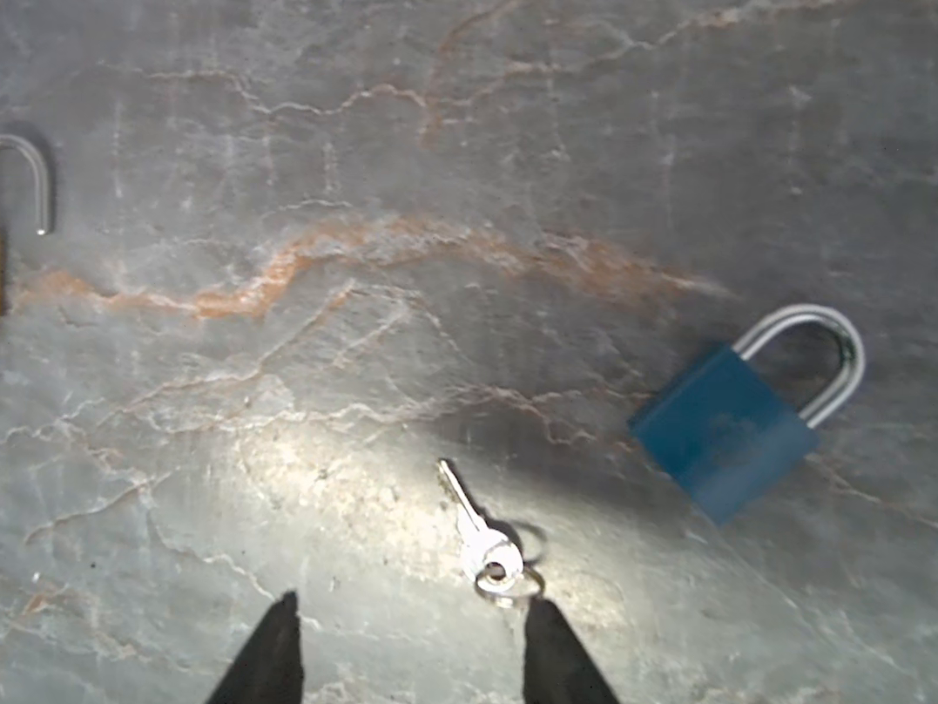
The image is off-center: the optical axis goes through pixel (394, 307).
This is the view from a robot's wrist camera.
Identify the blue padlock and give its position relative to the camera as x, y, z in mm, using the axes x right, y down, z forward.
Answer: (58, 22, 111)
In mm, how far is the silver key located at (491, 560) from the fingertips along x, y and z, given camera axes x right, y down, z forward? Positive values mean it lies in that axis's positive direction from the fingertips.
Answer: (20, 6, 42)
